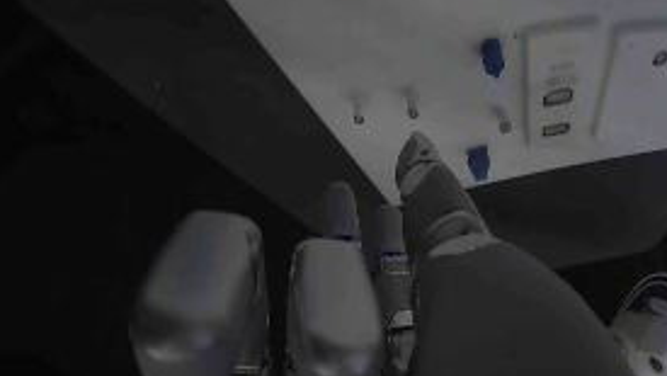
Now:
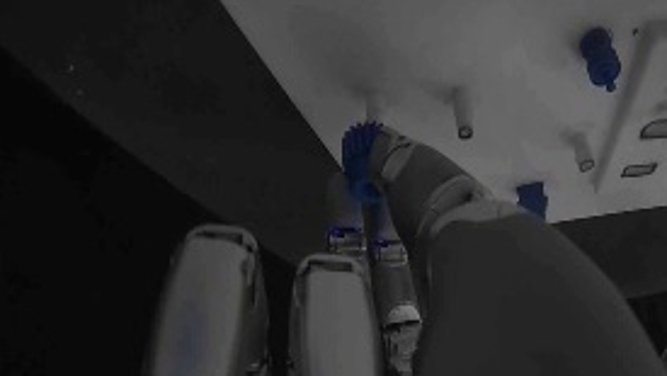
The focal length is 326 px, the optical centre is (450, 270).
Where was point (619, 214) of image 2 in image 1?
[560, 170]
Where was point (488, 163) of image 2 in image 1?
[440, 133]
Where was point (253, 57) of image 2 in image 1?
[283, 77]
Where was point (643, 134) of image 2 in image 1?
[546, 102]
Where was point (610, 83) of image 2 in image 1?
[497, 72]
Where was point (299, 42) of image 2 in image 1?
[310, 68]
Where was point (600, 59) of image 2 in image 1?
[489, 58]
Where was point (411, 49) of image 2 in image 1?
[375, 67]
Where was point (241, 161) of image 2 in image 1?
[273, 142]
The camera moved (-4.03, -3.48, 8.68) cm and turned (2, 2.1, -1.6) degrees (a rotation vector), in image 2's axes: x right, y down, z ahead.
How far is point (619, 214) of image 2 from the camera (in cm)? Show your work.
In image 1: (560, 170)
Lens distortion: too large to triangulate
Estimated depth ≈ 27.3 cm
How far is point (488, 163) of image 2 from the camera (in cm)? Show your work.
In image 1: (440, 133)
Lens distortion: too large to triangulate
Estimated depth ≈ 19.5 cm
